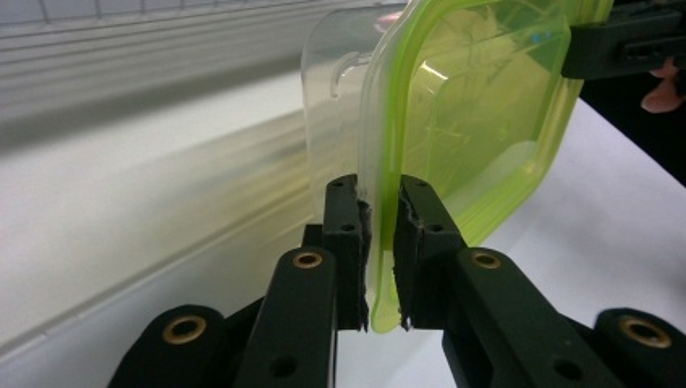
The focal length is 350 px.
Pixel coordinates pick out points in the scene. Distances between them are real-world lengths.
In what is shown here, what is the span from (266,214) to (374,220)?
0.097m

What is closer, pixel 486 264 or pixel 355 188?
pixel 486 264

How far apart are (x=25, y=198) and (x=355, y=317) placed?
5.71 inches

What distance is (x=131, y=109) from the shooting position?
179 mm

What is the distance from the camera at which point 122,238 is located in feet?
0.473

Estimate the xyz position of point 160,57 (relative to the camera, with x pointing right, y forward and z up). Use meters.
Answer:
(-0.107, 0.205, 0.081)

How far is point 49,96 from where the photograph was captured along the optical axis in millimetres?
167

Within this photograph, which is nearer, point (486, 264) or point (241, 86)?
point (486, 264)

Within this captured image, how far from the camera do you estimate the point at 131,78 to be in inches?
7.47

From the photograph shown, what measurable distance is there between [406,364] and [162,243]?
127 mm

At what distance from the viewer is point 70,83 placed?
0.573 feet

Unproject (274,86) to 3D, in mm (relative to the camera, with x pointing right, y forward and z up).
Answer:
(-44, 226, 69)

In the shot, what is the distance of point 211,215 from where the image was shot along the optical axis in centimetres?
16.4

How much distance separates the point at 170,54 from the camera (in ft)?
0.686

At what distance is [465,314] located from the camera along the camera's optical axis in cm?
6.7

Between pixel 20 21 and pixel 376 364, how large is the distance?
0.254 m

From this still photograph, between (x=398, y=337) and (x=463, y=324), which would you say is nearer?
(x=463, y=324)
